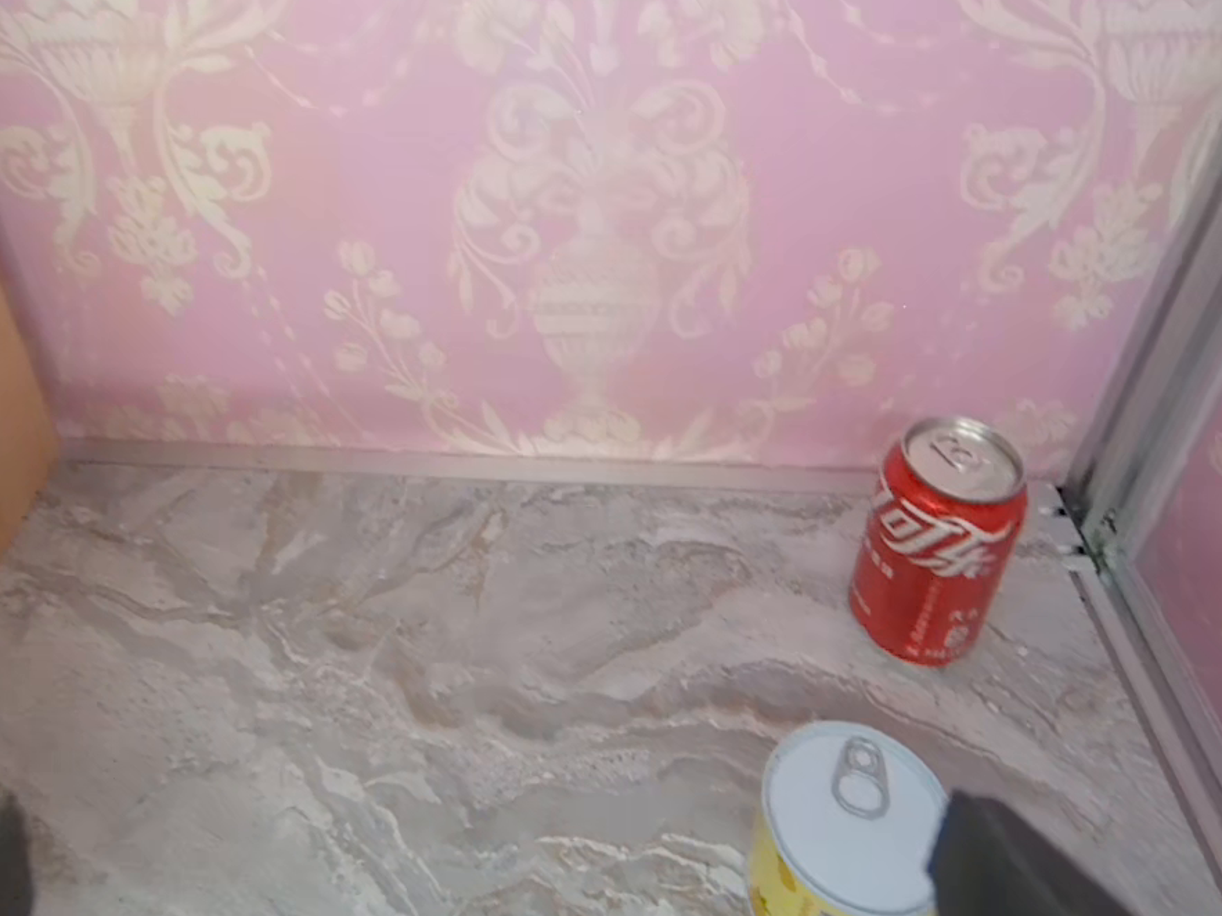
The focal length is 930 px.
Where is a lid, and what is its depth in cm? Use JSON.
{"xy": [847, 794], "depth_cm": 38.0}
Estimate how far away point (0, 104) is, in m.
0.54
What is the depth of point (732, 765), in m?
0.45
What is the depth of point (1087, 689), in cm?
47.6
